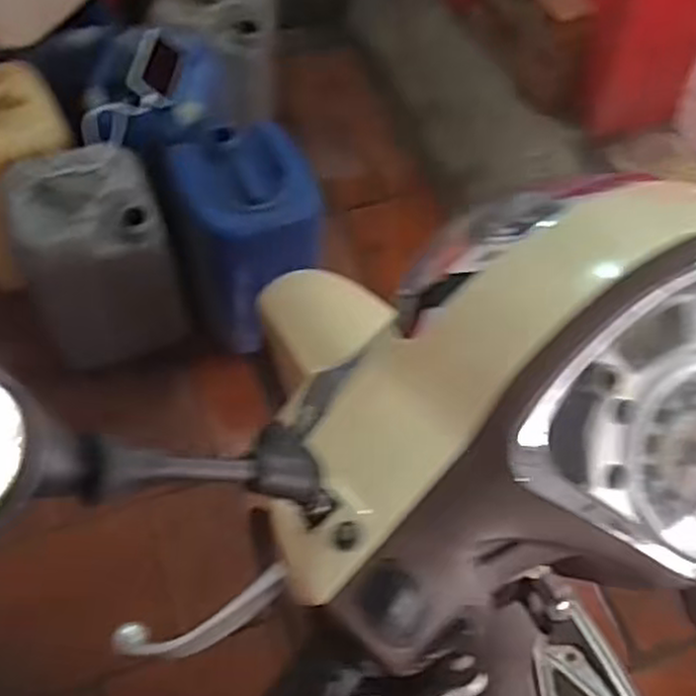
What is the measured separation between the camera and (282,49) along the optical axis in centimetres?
219.0

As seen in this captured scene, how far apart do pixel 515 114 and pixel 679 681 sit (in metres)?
1.328

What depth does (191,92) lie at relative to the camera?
5.210ft

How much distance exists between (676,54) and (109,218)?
137.1cm

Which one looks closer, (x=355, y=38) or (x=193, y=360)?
(x=193, y=360)

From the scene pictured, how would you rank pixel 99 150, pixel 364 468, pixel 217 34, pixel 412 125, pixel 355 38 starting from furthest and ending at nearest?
1. pixel 355 38
2. pixel 412 125
3. pixel 217 34
4. pixel 99 150
5. pixel 364 468

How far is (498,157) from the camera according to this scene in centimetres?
185.9

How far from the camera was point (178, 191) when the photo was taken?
4.649 feet

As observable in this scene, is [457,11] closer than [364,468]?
No

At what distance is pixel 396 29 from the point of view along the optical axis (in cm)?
219.1

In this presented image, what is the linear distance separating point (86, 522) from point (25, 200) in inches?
23.52

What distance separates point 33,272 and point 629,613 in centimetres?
119.0

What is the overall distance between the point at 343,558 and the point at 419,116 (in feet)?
6.069

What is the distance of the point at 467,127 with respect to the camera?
1948 millimetres

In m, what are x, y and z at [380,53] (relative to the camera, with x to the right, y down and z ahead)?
(0.091, -0.810, 2.191)

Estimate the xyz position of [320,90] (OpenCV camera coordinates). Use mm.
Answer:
(-72, -688, 2123)

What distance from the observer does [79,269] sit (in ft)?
4.413

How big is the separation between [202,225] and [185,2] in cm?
67.3

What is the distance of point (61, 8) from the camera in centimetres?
156.9

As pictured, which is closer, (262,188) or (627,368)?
(627,368)

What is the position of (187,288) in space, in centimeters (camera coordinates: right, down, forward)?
(-30.4, -11.1, 147.3)

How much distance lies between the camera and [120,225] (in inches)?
53.86

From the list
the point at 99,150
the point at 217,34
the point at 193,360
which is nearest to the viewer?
the point at 99,150
